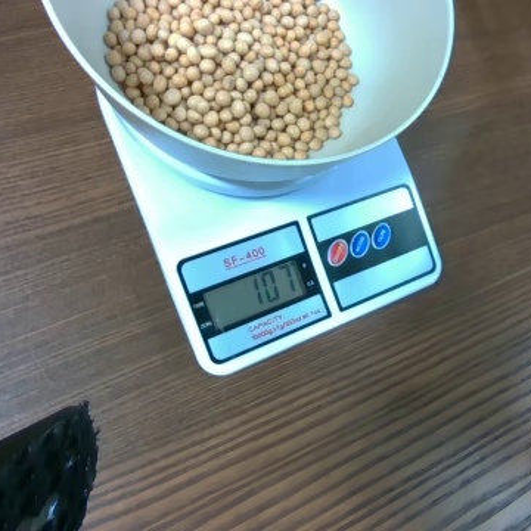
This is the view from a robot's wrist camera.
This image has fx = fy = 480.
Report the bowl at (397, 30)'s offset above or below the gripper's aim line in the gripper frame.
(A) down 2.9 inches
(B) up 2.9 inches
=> B
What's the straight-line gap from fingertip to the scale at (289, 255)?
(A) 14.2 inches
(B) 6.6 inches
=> B
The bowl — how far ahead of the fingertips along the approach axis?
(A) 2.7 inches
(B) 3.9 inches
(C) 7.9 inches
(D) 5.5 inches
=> C
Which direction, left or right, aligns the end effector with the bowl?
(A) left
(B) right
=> B
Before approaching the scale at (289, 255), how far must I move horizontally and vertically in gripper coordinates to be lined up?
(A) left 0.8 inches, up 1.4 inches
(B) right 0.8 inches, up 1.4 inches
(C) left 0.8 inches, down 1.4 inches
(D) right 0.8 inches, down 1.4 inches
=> C
